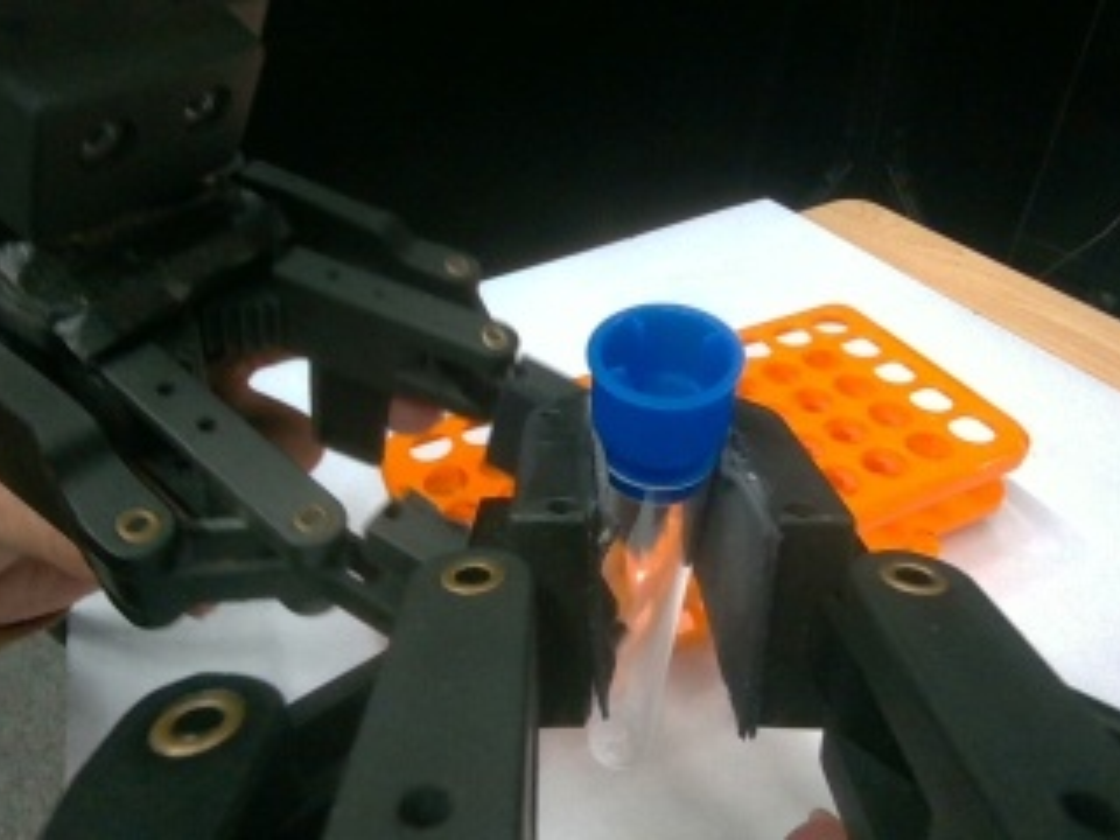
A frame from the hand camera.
The true length of the blue cap, not its pixel size, is 0.019 meters.
The blue cap has a depth from the camera of 0.073 meters.
Width-wise, the blue cap comes in at 0.013 meters.
